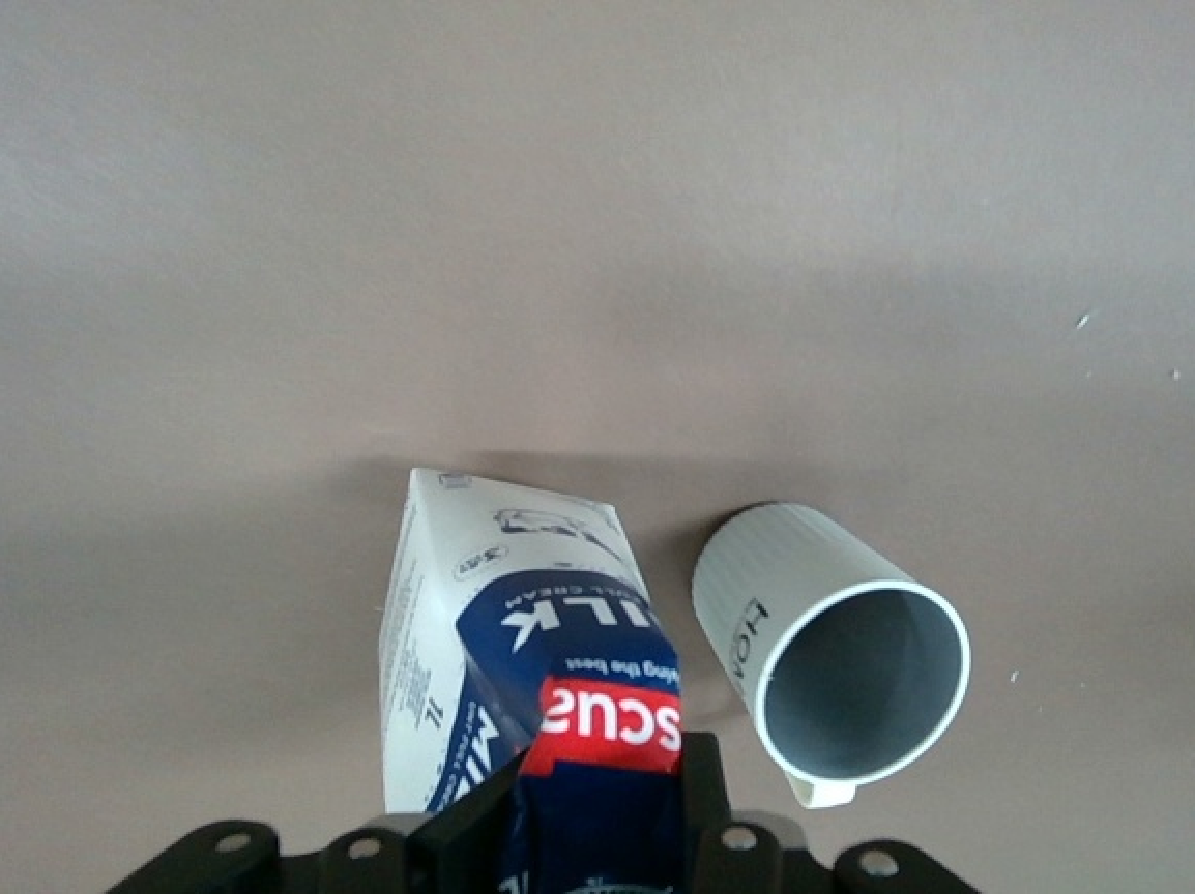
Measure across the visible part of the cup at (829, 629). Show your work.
True size: about 11.9 cm
Endpoints: (755, 508), (910, 760)
Apparent size = sqrt((910 - 755)^2 + (760 - 508)^2) = 296 px
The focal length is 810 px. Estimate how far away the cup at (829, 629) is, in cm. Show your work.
Depth = focal length * true size / apparent size = 810 * 11.9 / 296 = 32.6 cm
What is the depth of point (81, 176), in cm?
26.5
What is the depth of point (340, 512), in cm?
31.8
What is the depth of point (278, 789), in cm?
35.0
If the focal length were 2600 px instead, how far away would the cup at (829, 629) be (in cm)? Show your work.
Depth = focal length * true size / apparent size = 2600 * 11.9 / 296 = 104.5 cm
